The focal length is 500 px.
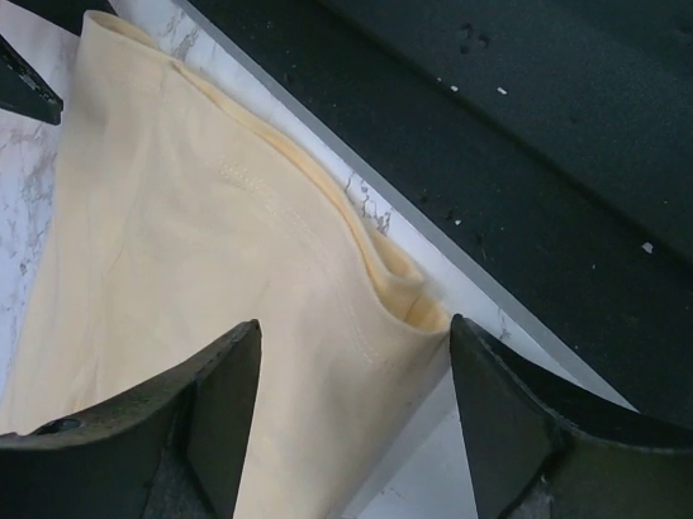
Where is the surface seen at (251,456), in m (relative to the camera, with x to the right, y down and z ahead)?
(-0.039, 0.081, 0.202)

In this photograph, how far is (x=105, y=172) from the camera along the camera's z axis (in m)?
0.27

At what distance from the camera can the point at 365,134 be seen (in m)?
0.18

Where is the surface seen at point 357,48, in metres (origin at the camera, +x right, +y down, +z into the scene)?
(0.004, -0.078, 0.185)

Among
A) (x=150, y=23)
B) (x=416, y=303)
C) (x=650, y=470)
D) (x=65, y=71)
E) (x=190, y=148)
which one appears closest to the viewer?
(x=650, y=470)

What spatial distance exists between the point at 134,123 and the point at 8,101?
5.1 centimetres

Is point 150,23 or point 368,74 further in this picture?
point 150,23

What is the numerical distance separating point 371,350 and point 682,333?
8.7cm

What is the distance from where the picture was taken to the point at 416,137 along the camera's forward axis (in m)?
0.17

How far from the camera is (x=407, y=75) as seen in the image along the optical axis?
0.17 metres

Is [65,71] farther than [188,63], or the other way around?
[65,71]

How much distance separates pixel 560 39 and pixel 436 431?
0.394ft

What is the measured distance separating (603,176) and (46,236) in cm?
34.7

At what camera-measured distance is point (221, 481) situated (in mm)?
108

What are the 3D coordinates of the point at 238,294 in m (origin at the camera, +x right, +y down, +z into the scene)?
(-0.044, 0.014, 0.204)

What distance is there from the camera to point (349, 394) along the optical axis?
6.75 inches

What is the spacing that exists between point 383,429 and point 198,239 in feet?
0.36

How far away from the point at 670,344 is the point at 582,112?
0.07 metres

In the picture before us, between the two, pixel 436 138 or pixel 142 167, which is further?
pixel 142 167

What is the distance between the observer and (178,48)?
243 millimetres

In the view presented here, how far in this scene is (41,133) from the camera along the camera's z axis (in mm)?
343

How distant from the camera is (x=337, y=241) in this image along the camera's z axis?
0.561ft

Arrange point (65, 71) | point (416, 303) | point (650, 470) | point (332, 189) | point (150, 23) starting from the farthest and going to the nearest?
point (65, 71)
point (150, 23)
point (332, 189)
point (416, 303)
point (650, 470)
